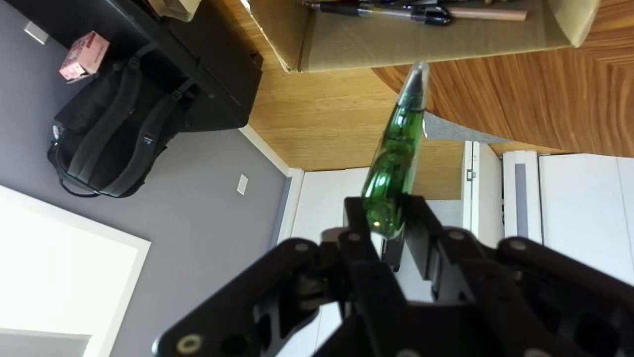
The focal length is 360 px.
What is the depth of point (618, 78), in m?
0.410
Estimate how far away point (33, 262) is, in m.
1.442
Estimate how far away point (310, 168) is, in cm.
306.5
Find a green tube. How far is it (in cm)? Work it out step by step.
Location: (388, 184)
Opposite edges: (379, 144), (417, 153)
Apparent size = √((417 - 379)² + (153 - 144)²) = 39 px
True size ≈ 1.9 cm
Distance from the camera = focal length · true size / apparent size = 360 · 1.9 / 39 = 17.5 cm
